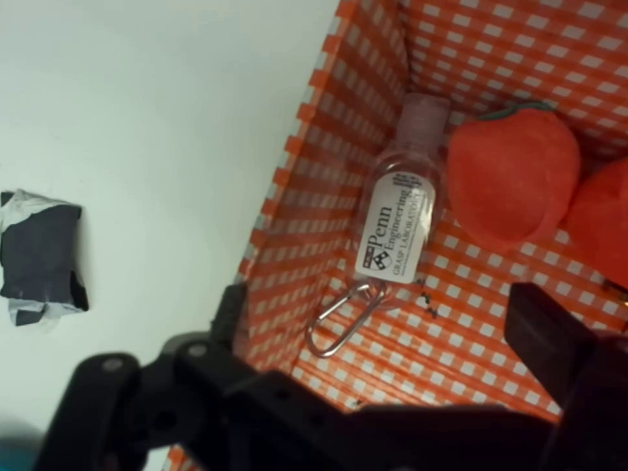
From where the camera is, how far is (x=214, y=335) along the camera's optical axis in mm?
122

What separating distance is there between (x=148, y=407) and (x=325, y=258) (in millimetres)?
118

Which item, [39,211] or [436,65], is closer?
[436,65]

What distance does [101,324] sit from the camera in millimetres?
271

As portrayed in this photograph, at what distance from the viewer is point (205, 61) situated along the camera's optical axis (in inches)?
9.60

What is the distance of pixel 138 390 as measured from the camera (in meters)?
0.103

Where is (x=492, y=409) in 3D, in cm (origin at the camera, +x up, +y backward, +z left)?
(-3.5, -10.0, -3.6)

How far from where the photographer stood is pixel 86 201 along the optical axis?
262 mm

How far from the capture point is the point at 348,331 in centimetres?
24.7

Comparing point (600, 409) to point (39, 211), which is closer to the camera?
point (600, 409)

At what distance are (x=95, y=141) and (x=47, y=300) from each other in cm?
9.4

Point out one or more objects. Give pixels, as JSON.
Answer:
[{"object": "clear labelled bottle", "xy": [403, 216]}]

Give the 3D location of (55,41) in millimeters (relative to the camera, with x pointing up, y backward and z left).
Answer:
(105, -252, 140)

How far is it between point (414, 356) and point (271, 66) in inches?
6.39

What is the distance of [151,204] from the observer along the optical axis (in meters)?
0.257

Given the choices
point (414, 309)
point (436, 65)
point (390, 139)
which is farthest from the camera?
point (414, 309)

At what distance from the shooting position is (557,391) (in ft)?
0.447

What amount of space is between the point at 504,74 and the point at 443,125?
4.1cm
